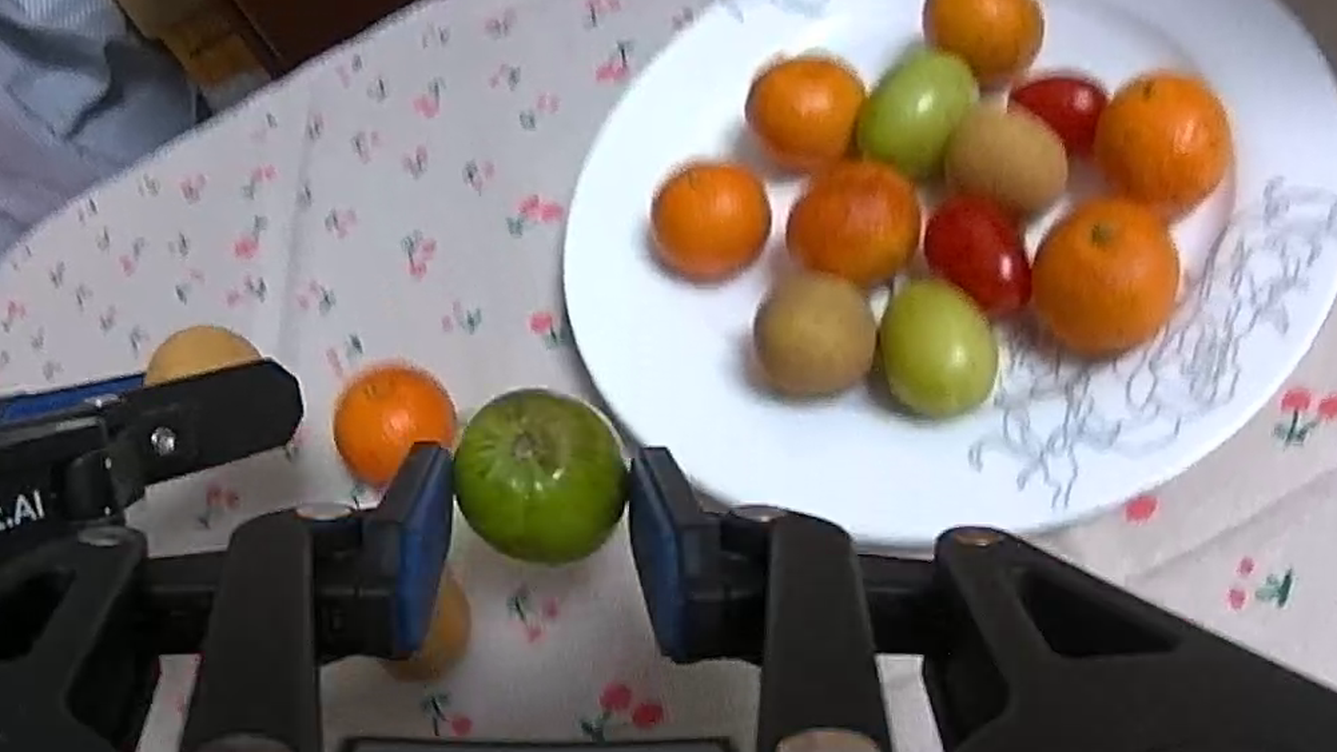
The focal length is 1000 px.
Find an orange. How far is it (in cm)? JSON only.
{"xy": [1107, 261], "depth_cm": 17.0}
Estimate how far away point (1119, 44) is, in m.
0.231
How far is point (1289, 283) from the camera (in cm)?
16.0
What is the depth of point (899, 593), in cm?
8.9
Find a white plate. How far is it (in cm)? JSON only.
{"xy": [1070, 436], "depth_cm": 16.9}
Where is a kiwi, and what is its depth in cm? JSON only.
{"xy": [1003, 152], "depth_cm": 20.5}
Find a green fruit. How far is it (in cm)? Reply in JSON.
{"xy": [536, 466], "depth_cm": 13.9}
